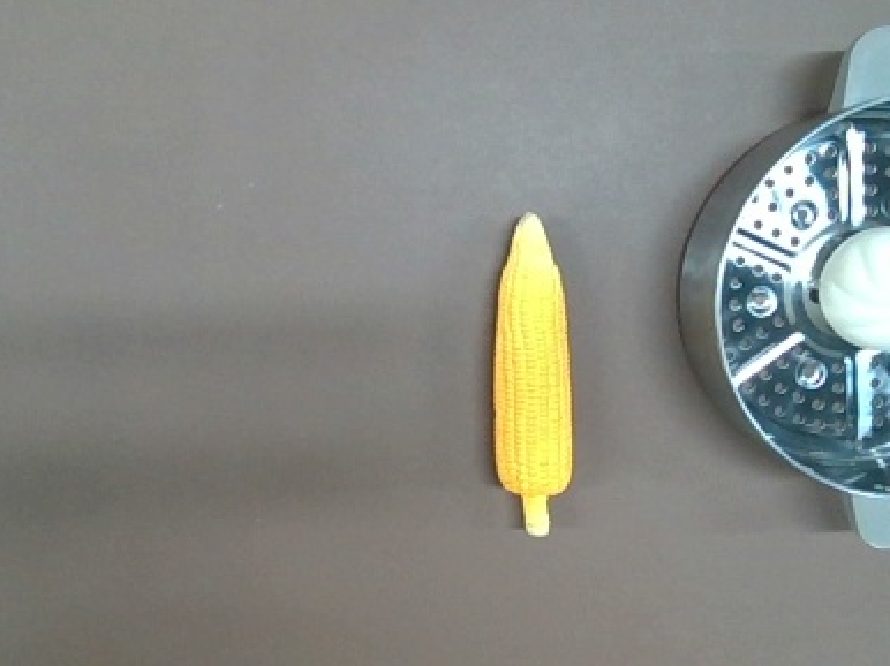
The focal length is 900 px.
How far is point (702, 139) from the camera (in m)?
0.56
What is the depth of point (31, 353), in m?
0.60
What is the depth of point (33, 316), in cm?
59.1
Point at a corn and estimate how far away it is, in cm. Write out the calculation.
Position in the image: (531, 351)
Opposite edges: (532, 215), (532, 533)
Apparent size = 533 − 215 = 318 px
Real size ≈ 21.0 cm
Depth = focal length × real size ÷ apparent size = 900 × 21.0 ÷ 318 = 59.4 cm
